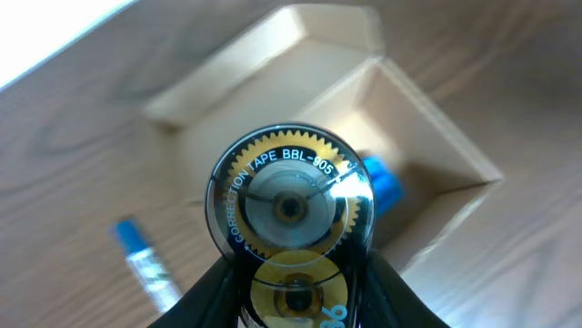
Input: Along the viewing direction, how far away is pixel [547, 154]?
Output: It's roughly 32.2 cm from the lens.
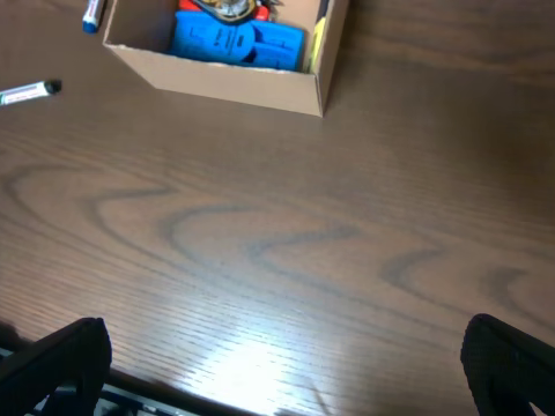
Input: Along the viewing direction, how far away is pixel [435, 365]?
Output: It's roughly 34.8 cm from the lens.
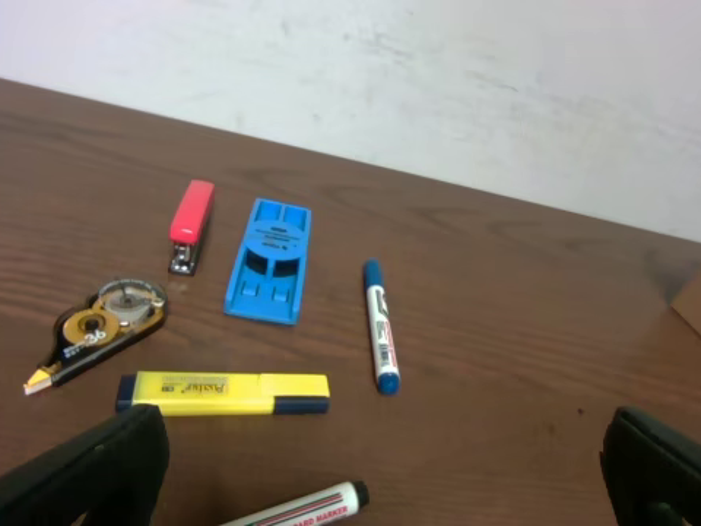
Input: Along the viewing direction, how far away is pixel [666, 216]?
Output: It's roughly 68.0 cm from the lens.
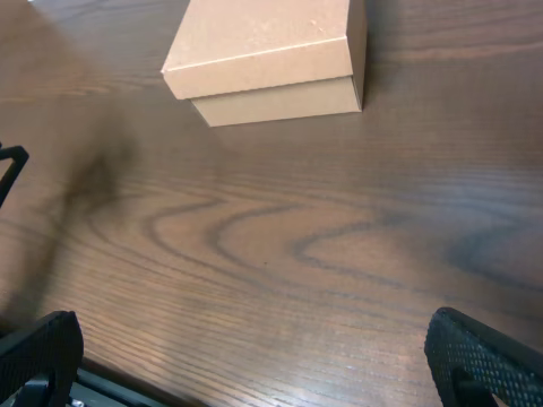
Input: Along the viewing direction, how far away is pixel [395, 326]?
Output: It's roughly 30.0 cm from the lens.
